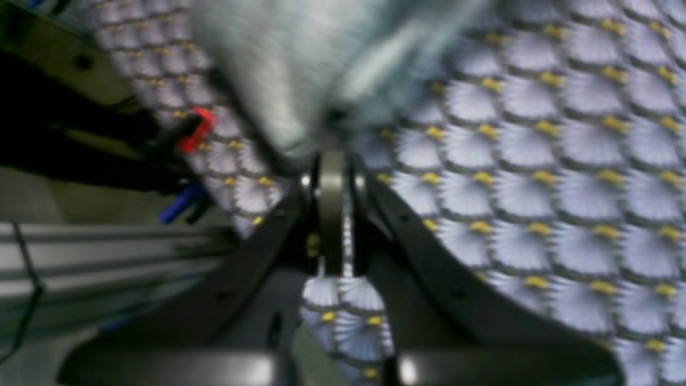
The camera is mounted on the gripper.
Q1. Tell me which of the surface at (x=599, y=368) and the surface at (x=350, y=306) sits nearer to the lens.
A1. surface at (x=599, y=368)

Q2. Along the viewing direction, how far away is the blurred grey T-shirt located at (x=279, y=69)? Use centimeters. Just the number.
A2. 19.4

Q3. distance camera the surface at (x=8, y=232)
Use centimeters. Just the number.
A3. 18.2

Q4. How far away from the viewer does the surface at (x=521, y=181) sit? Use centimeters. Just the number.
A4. 16.1

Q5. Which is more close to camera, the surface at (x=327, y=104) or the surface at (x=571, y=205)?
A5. surface at (x=571, y=205)

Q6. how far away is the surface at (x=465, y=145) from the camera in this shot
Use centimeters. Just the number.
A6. 17.2

